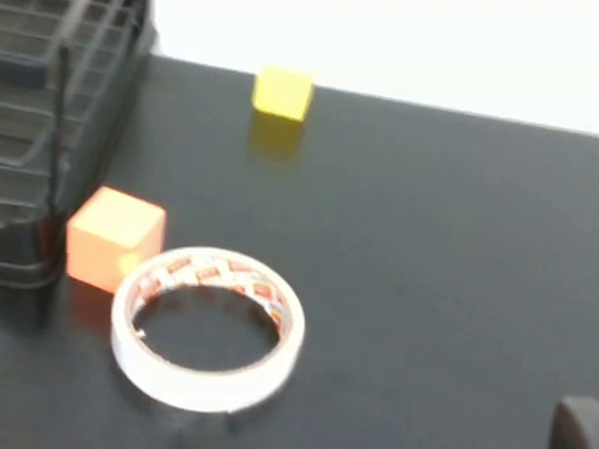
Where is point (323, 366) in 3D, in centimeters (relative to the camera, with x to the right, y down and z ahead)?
(1.2, 7.3, 45.1)

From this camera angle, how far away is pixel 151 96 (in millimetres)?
611

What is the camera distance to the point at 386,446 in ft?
1.38

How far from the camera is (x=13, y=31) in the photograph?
2.023 feet

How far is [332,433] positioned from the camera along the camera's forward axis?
0.42m

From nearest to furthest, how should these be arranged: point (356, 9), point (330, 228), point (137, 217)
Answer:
point (137, 217)
point (330, 228)
point (356, 9)

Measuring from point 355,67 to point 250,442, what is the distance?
14.95 inches

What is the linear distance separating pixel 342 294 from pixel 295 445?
11.0 centimetres

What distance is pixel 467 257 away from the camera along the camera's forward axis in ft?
1.78

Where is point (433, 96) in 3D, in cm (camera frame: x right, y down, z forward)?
(10.8, -10.3, 71.5)

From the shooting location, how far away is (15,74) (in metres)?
0.37

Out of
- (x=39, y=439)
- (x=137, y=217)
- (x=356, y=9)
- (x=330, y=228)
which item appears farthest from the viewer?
(x=356, y=9)

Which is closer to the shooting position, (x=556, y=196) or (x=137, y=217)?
(x=137, y=217)

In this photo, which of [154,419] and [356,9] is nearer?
[154,419]

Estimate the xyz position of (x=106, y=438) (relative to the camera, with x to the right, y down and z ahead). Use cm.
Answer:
(-8.6, 9.6, 39.2)

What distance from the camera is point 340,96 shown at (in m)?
0.66

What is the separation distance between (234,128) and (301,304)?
168 mm

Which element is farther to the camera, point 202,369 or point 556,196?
point 556,196

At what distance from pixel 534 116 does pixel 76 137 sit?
38.9 centimetres

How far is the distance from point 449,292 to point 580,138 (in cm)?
23.7

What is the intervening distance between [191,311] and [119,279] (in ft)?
0.13

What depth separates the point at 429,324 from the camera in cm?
49.0

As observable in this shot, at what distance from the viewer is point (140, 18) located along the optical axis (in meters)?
0.65
